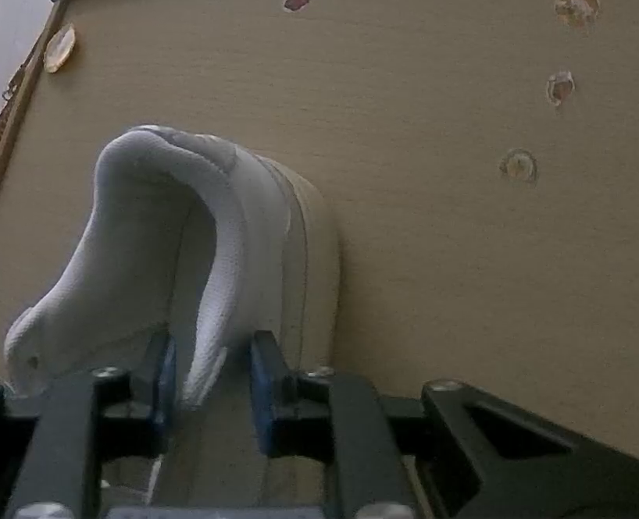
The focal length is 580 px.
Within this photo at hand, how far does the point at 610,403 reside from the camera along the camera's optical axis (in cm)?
17.3

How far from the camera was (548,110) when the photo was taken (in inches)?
7.99

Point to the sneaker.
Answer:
(221, 233)

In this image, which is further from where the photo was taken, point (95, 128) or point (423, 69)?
point (95, 128)

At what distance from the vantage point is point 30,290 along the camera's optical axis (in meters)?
0.307

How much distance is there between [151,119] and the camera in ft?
0.963

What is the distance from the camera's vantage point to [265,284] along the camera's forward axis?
0.148 m

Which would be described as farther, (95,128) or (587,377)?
(95,128)

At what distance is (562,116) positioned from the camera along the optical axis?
0.200m

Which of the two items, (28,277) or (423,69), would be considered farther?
(28,277)

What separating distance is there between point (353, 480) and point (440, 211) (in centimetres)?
16.1

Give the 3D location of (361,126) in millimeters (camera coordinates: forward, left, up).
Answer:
(237, -18, 55)

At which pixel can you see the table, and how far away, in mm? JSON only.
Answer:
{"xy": [533, 273], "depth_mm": 195}

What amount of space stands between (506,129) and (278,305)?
4.56 inches

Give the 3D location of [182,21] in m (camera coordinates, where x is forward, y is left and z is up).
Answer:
(0.300, 0.074, 0.134)

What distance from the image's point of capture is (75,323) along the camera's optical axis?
16.0 centimetres

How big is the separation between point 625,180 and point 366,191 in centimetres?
10.2

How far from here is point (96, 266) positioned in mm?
160

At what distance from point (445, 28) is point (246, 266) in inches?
5.94
